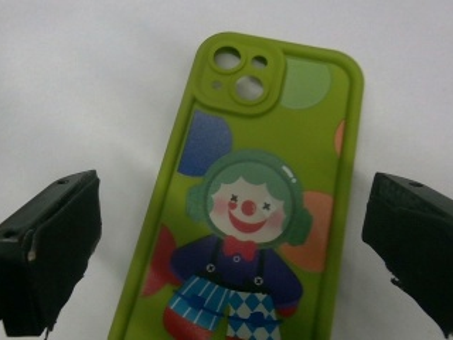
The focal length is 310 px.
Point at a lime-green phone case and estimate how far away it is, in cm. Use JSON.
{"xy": [232, 278], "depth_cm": 11.4}
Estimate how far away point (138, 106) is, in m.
0.150
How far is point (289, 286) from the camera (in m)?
0.112
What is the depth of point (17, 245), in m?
0.058
